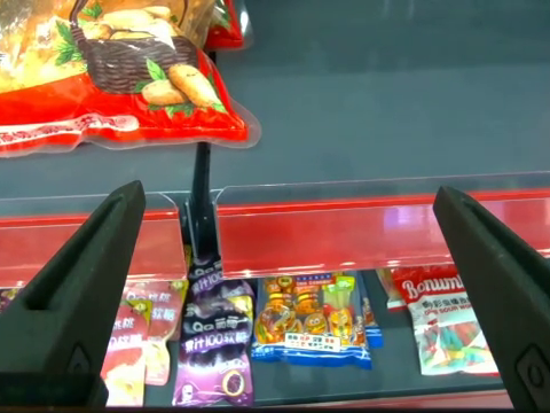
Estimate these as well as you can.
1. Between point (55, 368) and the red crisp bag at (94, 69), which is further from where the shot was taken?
the red crisp bag at (94, 69)
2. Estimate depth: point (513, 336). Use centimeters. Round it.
9 centimeters
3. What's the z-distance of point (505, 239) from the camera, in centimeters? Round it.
10 centimeters
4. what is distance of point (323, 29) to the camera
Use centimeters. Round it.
33 centimeters
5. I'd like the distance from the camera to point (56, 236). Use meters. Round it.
0.19 meters
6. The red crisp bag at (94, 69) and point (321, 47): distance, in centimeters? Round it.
18 centimeters
